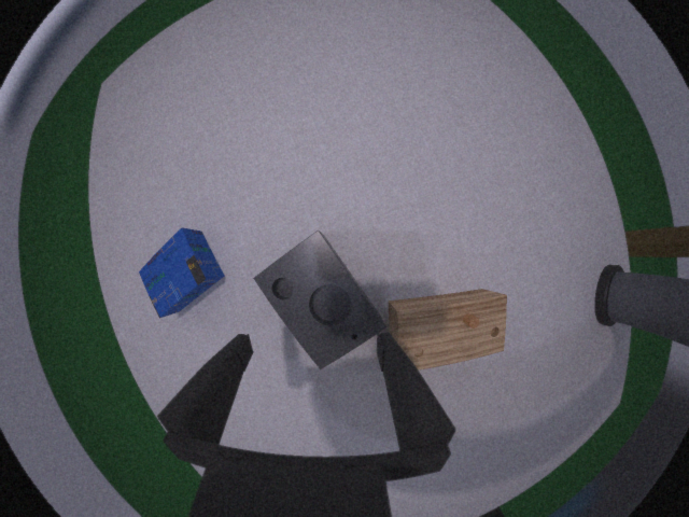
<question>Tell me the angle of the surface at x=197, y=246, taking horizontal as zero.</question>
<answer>roughly 90°</answer>
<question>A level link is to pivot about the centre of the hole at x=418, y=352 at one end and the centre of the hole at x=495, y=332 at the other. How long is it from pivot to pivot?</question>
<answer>roughly 67 millimeters</answer>
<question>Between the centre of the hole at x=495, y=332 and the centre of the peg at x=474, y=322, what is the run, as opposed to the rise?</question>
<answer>roughly 31 millimeters</answer>
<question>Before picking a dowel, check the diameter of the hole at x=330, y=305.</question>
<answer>roughly 30 millimeters</answer>
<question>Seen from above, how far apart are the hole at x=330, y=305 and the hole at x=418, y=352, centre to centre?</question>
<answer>roughly 74 millimeters</answer>
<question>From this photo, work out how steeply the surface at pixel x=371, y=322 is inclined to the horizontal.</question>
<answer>roughly 0°</answer>
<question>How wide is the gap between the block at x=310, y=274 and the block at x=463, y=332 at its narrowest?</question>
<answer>roughly 7 millimeters</answer>
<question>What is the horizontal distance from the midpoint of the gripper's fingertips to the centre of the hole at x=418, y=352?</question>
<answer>roughly 74 millimeters</answer>
